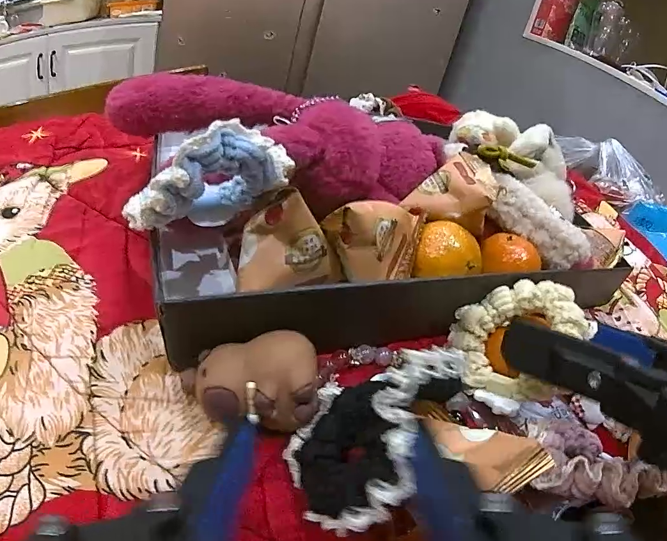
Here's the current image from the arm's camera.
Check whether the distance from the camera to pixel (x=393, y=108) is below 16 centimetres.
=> No
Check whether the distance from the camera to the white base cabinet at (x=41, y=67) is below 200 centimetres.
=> Yes
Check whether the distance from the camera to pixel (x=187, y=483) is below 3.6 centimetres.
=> No
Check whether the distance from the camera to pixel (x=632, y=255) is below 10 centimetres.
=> No
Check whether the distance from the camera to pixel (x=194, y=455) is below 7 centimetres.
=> No
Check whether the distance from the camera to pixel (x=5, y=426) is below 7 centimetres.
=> No
